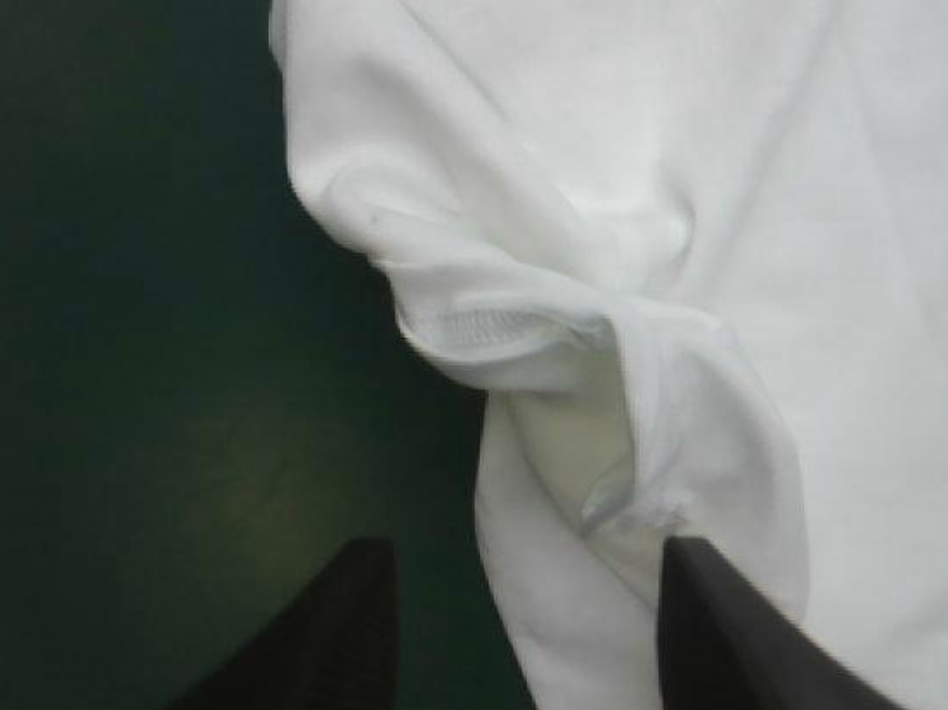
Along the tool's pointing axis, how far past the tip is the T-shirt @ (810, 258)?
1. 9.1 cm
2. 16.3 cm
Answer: 1
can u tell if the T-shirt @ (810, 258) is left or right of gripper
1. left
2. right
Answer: 2
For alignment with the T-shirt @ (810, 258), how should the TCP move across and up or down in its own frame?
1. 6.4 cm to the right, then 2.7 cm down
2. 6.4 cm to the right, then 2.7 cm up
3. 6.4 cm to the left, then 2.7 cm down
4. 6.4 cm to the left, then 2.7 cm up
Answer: 2
